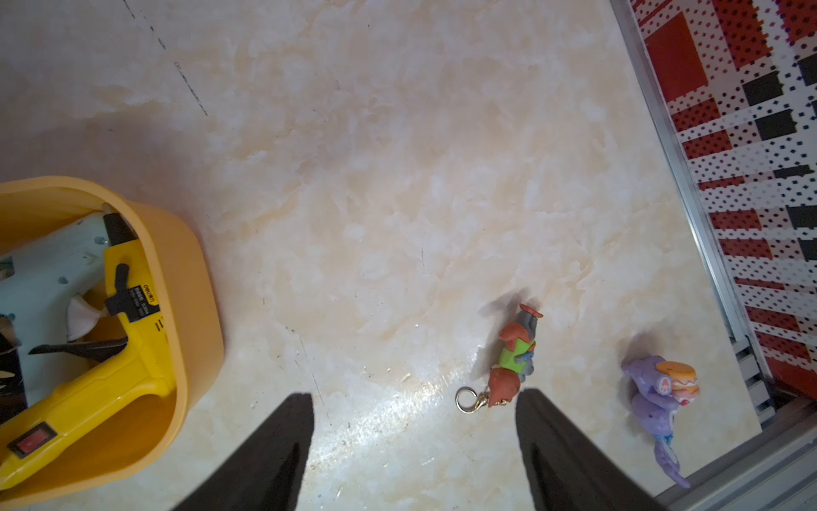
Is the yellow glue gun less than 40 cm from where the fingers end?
yes
